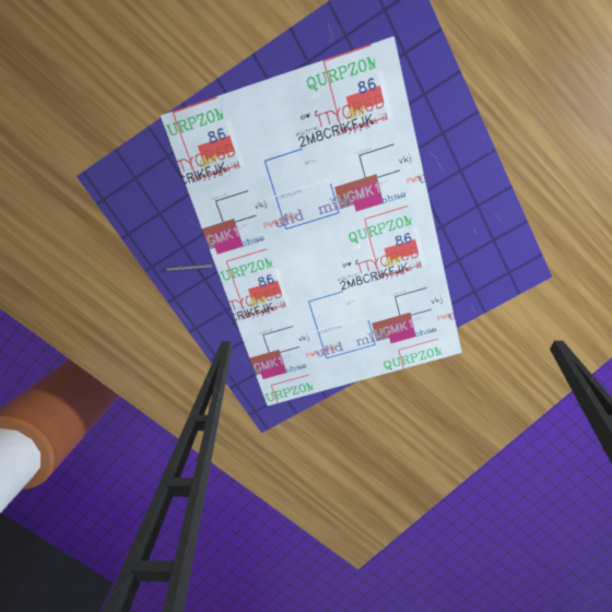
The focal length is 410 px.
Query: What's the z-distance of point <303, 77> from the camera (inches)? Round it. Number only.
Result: 14
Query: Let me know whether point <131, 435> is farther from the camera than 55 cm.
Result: yes
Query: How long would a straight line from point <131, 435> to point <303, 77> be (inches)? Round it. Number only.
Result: 50
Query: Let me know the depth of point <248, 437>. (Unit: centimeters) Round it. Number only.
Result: 45
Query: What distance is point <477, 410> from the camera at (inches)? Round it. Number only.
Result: 17
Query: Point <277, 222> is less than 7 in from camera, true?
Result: no
